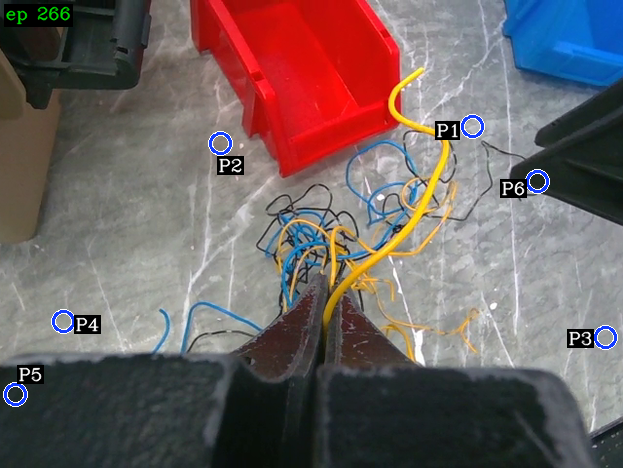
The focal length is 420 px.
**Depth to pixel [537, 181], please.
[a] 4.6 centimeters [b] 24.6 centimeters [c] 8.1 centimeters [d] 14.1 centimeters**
b

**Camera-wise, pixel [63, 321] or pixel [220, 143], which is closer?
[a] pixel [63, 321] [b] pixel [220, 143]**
a

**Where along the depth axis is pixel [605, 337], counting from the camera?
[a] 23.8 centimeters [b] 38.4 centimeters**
b

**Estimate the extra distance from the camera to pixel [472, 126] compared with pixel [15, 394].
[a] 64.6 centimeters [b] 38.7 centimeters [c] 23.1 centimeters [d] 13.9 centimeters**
b

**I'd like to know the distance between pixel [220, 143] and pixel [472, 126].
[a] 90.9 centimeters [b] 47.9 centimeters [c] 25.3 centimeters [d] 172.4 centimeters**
c

